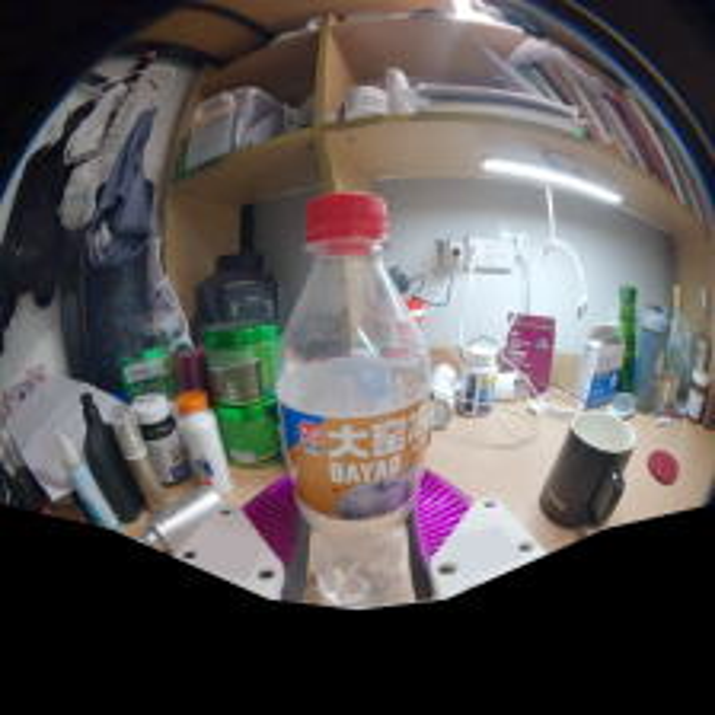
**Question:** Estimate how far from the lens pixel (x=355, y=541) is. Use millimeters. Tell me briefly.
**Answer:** 99 mm, roughly.

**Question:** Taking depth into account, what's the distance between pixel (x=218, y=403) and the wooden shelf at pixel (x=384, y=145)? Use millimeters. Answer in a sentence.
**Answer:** The distance is about 472 mm.

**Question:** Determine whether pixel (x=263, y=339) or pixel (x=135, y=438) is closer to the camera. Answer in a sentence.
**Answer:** Pixel (x=135, y=438) sits closer.

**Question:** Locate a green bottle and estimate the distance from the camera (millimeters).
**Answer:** (x=240, y=362), 290 mm

